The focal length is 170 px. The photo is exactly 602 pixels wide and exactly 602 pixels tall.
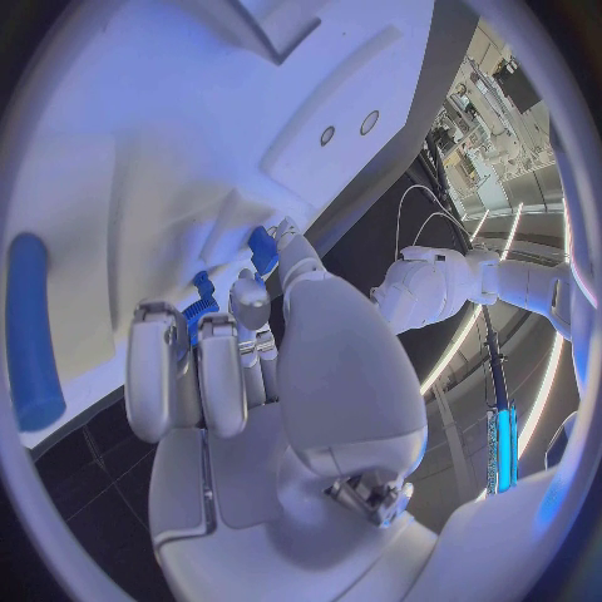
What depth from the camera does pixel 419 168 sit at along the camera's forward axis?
49.6 cm

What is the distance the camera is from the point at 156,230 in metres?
0.06

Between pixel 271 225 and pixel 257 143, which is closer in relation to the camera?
pixel 257 143

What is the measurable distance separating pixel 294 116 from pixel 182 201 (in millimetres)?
69

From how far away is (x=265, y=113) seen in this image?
0.06 meters

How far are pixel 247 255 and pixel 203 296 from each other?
0.05 m

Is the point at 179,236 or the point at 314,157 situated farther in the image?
the point at 314,157

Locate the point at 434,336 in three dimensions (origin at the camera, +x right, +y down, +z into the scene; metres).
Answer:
(1.039, 0.218, 1.000)

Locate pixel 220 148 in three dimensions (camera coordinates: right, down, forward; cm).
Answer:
(-3.4, -5.5, 6.0)

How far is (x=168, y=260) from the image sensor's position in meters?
0.09

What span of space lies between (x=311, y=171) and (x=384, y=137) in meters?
0.12

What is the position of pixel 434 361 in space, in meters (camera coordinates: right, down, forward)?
(1.076, 0.381, 1.013)

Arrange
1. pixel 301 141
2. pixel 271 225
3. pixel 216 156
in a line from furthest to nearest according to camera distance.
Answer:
pixel 271 225 → pixel 301 141 → pixel 216 156

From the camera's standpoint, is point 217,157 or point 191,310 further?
point 191,310

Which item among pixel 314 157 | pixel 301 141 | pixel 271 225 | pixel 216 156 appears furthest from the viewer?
pixel 271 225

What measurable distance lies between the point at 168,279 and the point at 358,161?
20.5 cm

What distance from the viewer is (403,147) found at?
234 mm

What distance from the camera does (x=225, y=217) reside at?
96 millimetres

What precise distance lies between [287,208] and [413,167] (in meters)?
0.68

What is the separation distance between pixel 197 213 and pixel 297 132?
0.218ft

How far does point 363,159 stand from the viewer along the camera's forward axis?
167 millimetres

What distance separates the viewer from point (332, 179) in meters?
0.16

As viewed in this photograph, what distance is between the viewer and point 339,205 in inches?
10.14
